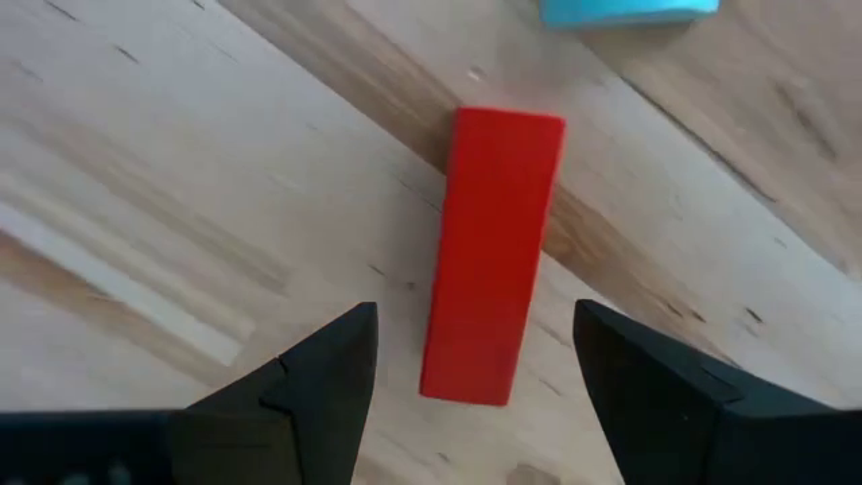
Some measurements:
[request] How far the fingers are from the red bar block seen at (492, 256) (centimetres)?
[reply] 1.6
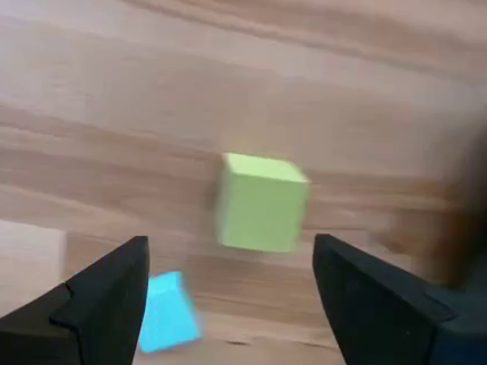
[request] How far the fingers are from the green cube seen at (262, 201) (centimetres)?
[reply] 3.3
